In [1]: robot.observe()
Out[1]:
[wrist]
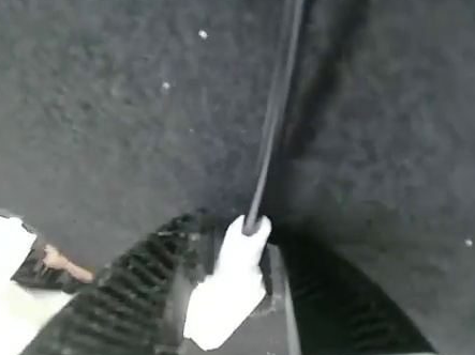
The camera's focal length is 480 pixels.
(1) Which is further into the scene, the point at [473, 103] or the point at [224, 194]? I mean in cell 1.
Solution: point at [224, 194]
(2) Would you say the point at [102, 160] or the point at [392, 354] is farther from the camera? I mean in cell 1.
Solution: point at [102, 160]
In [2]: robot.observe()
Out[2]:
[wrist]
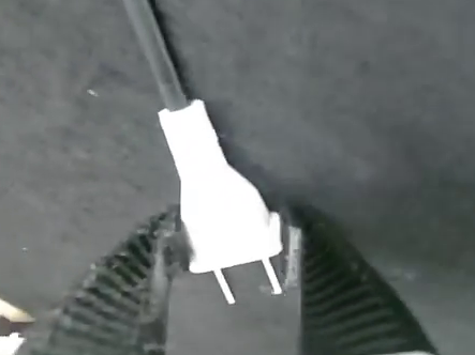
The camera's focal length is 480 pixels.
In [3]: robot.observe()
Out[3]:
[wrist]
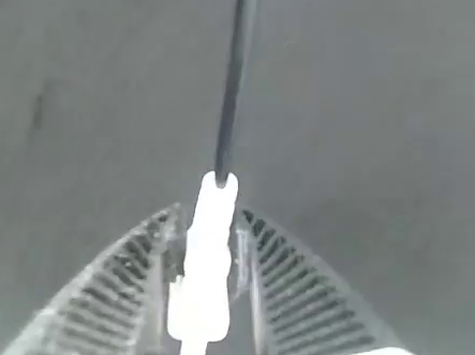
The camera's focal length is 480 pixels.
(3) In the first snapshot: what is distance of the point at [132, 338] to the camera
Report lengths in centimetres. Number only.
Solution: 9.1
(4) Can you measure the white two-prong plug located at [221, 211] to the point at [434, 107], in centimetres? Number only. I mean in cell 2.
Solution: 5.5
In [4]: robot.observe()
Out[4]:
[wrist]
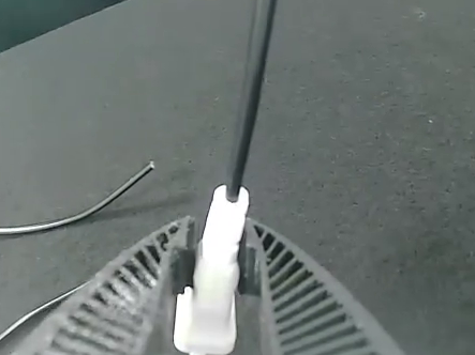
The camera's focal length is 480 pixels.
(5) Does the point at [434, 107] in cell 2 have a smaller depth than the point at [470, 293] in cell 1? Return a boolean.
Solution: true
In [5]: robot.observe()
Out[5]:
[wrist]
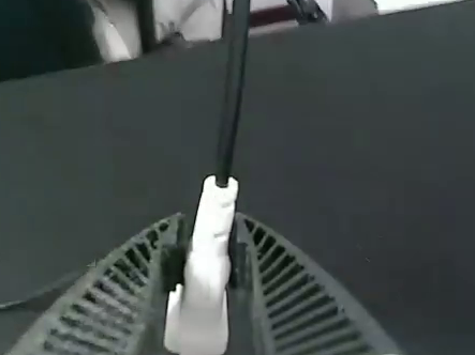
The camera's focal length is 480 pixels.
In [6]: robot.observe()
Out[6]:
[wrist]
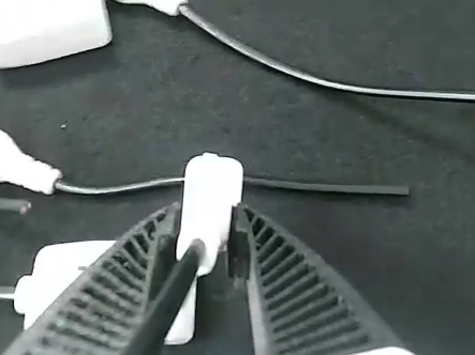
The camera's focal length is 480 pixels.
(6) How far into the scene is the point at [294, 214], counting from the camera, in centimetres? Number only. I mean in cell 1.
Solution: 11.4
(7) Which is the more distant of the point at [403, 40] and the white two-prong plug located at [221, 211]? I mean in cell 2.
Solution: white two-prong plug located at [221, 211]
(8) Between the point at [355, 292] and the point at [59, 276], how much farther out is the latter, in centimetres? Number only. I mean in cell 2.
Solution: 8.4
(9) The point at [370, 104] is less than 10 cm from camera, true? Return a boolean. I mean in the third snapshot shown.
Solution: false
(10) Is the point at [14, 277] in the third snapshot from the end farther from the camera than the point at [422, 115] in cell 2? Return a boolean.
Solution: true
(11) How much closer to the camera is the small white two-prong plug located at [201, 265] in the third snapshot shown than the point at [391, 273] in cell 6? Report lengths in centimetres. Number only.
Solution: 3.2
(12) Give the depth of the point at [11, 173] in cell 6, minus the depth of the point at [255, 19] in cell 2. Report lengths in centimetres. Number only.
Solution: 8.1
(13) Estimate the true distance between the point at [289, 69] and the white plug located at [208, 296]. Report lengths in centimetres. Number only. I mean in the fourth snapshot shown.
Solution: 17.1
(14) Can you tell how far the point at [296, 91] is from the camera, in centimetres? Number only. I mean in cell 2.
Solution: 9.6
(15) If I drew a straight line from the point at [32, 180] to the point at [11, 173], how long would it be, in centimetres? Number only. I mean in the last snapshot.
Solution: 0.8
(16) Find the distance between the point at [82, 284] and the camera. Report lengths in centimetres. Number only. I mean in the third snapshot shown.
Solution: 10.0
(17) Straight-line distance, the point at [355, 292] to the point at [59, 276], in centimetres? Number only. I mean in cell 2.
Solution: 12.2
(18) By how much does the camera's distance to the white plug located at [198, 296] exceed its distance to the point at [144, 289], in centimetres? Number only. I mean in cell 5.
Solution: 2.2
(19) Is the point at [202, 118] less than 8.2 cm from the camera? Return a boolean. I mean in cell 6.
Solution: false
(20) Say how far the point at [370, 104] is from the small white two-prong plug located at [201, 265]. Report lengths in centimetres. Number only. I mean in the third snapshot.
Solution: 13.9
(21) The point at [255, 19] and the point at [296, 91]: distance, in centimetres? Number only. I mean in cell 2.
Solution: 1.6
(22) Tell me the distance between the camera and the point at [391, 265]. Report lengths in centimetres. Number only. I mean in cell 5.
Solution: 23.8
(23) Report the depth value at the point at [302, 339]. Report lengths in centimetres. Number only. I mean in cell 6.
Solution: 8.8
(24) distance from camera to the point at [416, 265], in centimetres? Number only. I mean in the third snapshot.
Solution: 23.1
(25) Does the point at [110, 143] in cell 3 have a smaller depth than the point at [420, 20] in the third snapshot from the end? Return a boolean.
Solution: true
